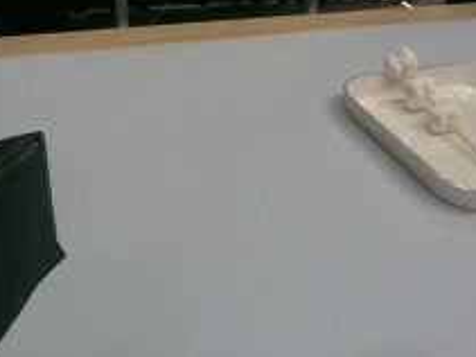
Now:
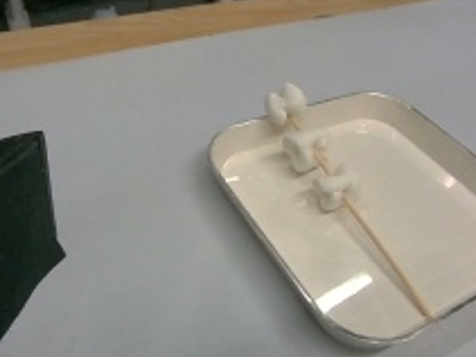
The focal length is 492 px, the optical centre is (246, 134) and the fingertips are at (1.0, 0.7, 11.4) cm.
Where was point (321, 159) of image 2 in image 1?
[430, 99]
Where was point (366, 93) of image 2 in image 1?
[462, 65]
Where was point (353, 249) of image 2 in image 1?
[458, 159]
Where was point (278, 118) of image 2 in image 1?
[395, 72]
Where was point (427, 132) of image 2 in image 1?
out of view
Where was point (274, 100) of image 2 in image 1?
[391, 58]
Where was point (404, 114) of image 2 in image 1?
out of view
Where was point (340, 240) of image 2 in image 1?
[448, 152]
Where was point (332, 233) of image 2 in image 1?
[442, 148]
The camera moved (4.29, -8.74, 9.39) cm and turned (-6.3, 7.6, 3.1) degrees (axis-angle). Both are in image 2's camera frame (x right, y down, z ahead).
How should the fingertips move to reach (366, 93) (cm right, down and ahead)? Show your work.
Match in image 1: (462, 65)
Lens distortion: small
Corrected for the turn = (462, 65) rotated by (6.3, -7.6, -3.1) degrees = (387, 4)
Shift in y = 4 - 93 = -89 px
Pixels from centre = 4 - 134 = -130 px
Depth = (focal length · move down - pixels from centre · move ahead) / shift = (492 · (-8.74) - (-130) · 9.39) / (-89) = (-4300.08 - (-1220.7)) / (-89) = -3079.38 / (-89) = 34.6 cm
Right of the camera = (x - centre x) · depth / focal length = (366 - 246) · 34.6 / 492 = 8.4 cm
Down from the camera = (y - centre y) · depth / focal length = (93 - 134) · 34.6 / 492 = -2.9 cm
Offset = (right, down, depth) - fingertips = (8.4, -2.9, 34.6) - (1.0, 0.7, 11.4) = (7.4, -3.6, 23.2) cm
Is that point where the fingertips would close? no
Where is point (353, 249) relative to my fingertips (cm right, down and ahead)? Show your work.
Match in image 1: (458, 159)
Lens distortion: small
Corrected for the turn = (458, 159) rotated by (6.3, -7.6, -3.1) degrees = (384, 96)
Shift in y = 96 - 249 = -153 px
Pixels from centre = 96 - 134 = -38 px
Depth = (focal length · move down - pixels from centre · move ahead) / shift = (492 · (-8.74) - (-38) · 9.39) / (-153) = (-4300.08 - (-356.82)) / (-153) = -3943.26 / (-153) = 25.8 cm
Right of the camera = (x - centre x) · depth / focal length = (353 - 246) · 25.8 / 492 = 5.6 cm
Down from the camera = (y - centre y) · depth / focal length = (249 - 134) · 25.8 / 492 = 6.0 cm
Offset = (right, down, depth) - fingertips = (5.6, 6.0, 25.8) - (1.0, 0.7, 11.4) = (4.6, 5.3, 14.4) cm
Is that point where the fingertips would close? no
